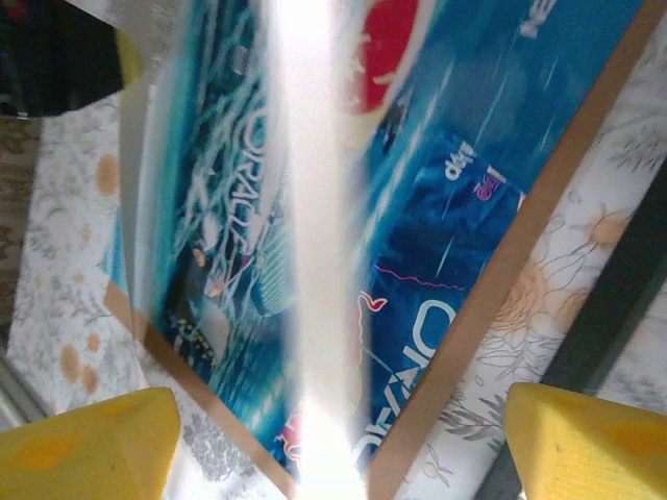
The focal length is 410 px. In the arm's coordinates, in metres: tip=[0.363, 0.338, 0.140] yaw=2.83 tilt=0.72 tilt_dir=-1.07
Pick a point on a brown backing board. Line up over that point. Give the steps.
Brown backing board: pixel (399, 448)
Spot straight below the gripper: (476, 326)
Gap right in the picture ≈ -0.043 m
Gap up in the picture ≈ -0.071 m
Picture right, in the arm's axes = (cos(yaw), sin(yaw)) = (cos(2.83), sin(2.83)) = (-0.952, 0.307)
Picture up, in the arm's axes = (-sin(yaw), cos(yaw)) = (-0.307, -0.952)
Move = gap right * picture right + gap up * picture up = -0.043 * (-0.952, 0.307) + (-0.071) * (-0.307, -0.952) = (0.063, 0.054) m
New position = tip + move = (0.363, 0.338) + (0.063, 0.054) = (0.426, 0.392) m
Length of the move = sqrt(0.063^2 + 0.054^2) = 0.083 m
Lined up to begin with (within 0.02 m)? 0.083 >= 0.02, so no
